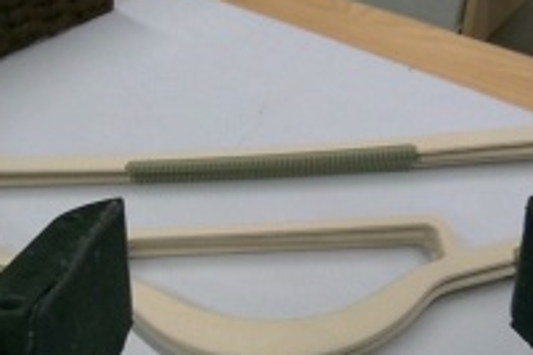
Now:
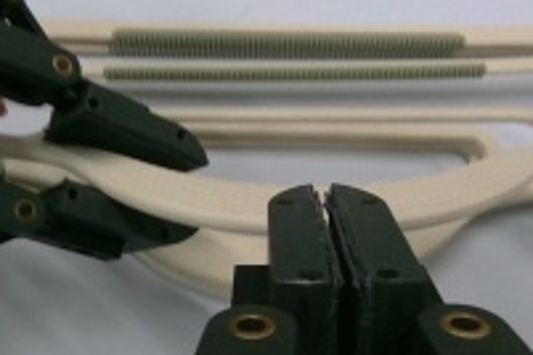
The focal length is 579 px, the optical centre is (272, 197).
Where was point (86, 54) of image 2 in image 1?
[113, 183]
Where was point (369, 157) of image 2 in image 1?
[348, 252]
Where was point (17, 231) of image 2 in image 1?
moved
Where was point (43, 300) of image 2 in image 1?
out of view
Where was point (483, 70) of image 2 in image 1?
[437, 176]
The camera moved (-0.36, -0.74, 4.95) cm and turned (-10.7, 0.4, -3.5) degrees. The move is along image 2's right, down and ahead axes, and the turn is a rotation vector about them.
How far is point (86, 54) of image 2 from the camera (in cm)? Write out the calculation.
Match in image 1: (113, 183)
Lens distortion: small
Without the rotation = (113, 183) rotated by (10.7, -0.4, 3.5) degrees = (109, 63)
Shift in x = 109 − 86 = 23 px
Pixels from centre = 109 − 272 = -163 px
Depth = (focal length × move right − pixels from centre × move ahead) ÷ shift = (579 × (-0.36) − (-163) × 4.95) ÷ 23 = (-208.44 − (-806.85)) ÷ 23 = 598.41 ÷ 23 = 26.0 cm
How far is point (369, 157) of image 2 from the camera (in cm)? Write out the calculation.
Match in image 1: (348, 252)
Lens distortion: small
Without the rotation = (348, 252) rotated by (10.7, -0.4, 3.5) degrees = (344, 148)
Shift in x = 344 − 369 = -25 px
Pixels from centre = 344 − 272 = 72 px
Depth = (focal length × move right − pixels from centre × move ahead) ÷ shift = (579 × (-0.36) − 72 × 4.95) ÷ (-25) = (-208.44 − 356.4) ÷ (-25) = -564.84 ÷ (-25) = 22.6 cm
